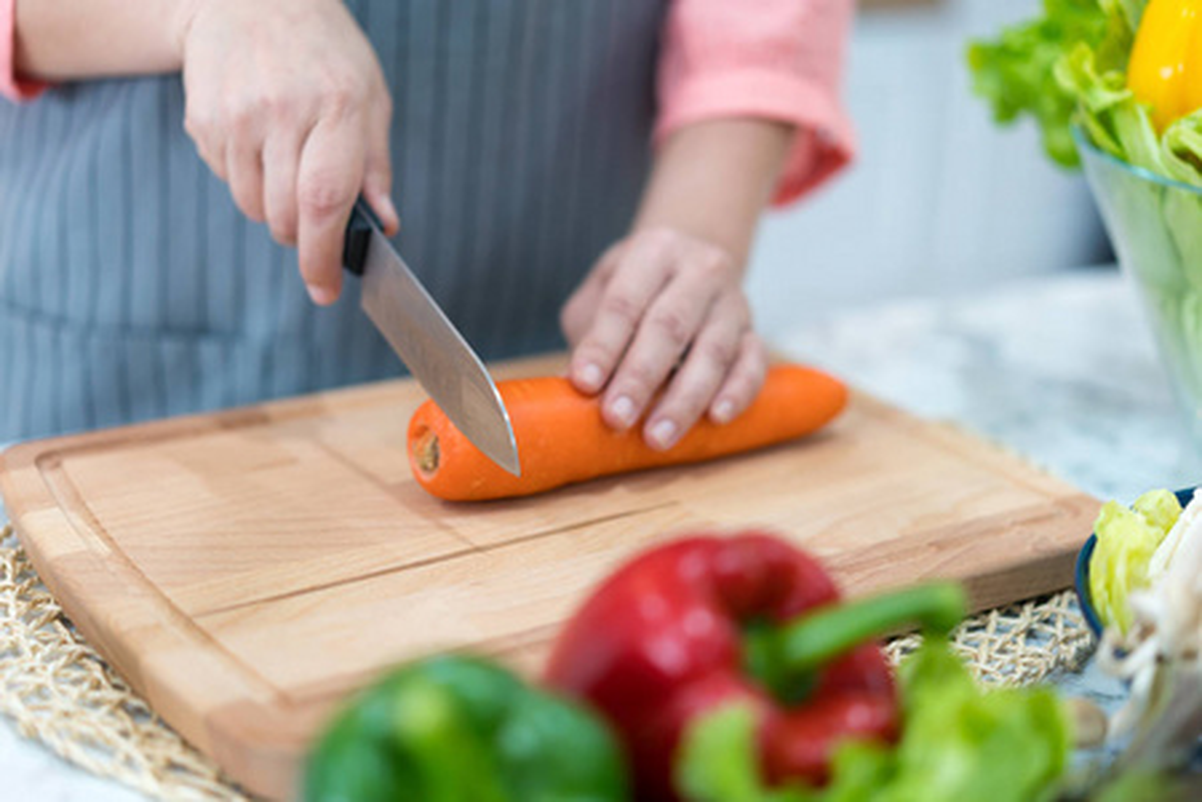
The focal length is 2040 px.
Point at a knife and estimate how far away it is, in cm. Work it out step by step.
Pixel: (428, 340)
Edge pixels: (348, 223), (519, 474)
Apparent span = √((519 - 348)² + (474 - 223)²) = 304 px
True span ≈ 13.7 cm
Depth = focal length × true span / apparent span = 2040 × 13.7 / 304 = 91.9 cm
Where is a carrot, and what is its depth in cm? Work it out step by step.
Pixel: (596, 445)
Edge pixels: (410, 461), (842, 407)
Apparent span = √((842 - 410)² + (461 - 407)²) = 435 px
True span ≈ 20.4 cm
Depth = focal length × true span / apparent span = 2040 × 20.4 / 435 = 95.7 cm
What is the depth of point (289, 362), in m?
1.128
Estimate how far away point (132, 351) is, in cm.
112.1
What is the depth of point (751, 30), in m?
1.113
